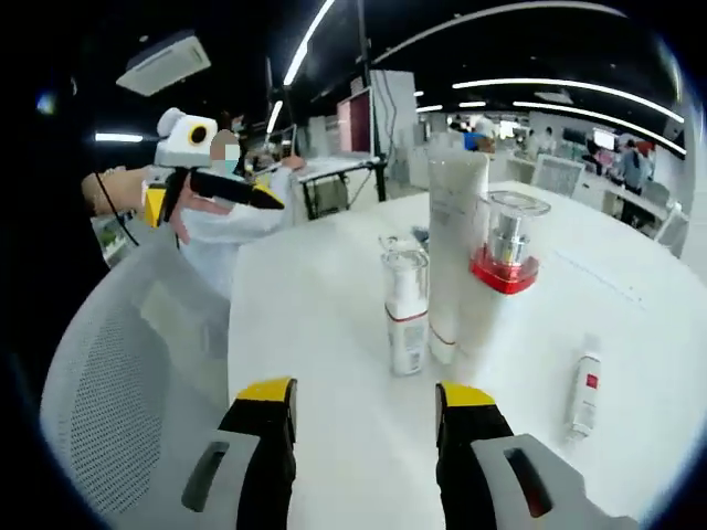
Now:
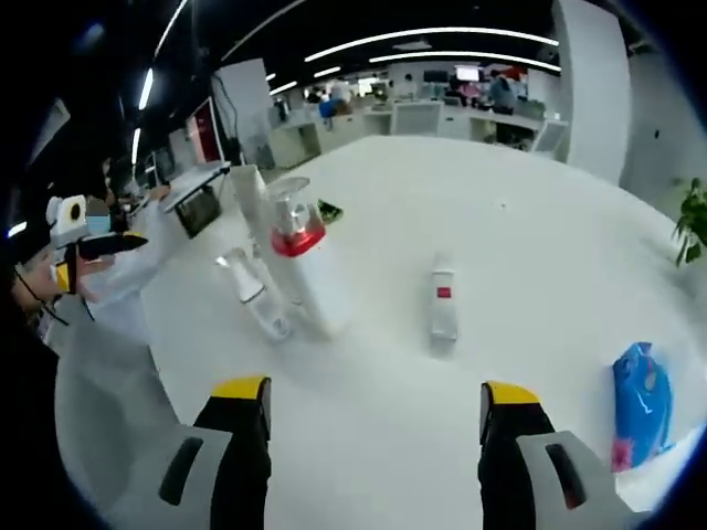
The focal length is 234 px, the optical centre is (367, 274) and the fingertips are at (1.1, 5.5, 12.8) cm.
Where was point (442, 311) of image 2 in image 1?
[586, 402]
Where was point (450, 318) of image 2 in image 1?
[591, 411]
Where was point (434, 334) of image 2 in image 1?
[573, 424]
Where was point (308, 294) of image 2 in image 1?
[484, 338]
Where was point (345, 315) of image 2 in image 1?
[495, 374]
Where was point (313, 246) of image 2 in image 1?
[523, 290]
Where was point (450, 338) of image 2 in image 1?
[583, 433]
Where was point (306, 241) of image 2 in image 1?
[520, 280]
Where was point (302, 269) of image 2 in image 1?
[502, 311]
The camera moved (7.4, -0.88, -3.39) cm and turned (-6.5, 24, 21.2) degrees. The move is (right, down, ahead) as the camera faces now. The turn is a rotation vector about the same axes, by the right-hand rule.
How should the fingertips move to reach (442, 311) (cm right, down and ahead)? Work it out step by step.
Match in image 1: (586, 402)
Lens distortion: too large to triangulate
Depth by eye ≈ 21.8 cm
Right of the camera ≈ 7.3 cm
Down from the camera ≈ 3.6 cm
From the fingertips = (right, down, depth) - fingertips = (7.3, 3.6, 21.8) - (1.1, 5.5, 12.8) = (6.2, -1.9, 9.0) cm
Between the fingers? no
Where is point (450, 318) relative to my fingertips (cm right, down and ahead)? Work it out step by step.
Match in image 1: (591, 411)
Lens distortion: too large to triangulate
Depth by eye ≈ 21.2 cm
Right of the camera ≈ 7.9 cm
Down from the camera ≈ 4.2 cm
From the fingertips = (right, down, depth) - fingertips = (7.9, 4.2, 21.2) - (1.1, 5.5, 12.8) = (6.8, -1.3, 8.4) cm
Between the fingers? no
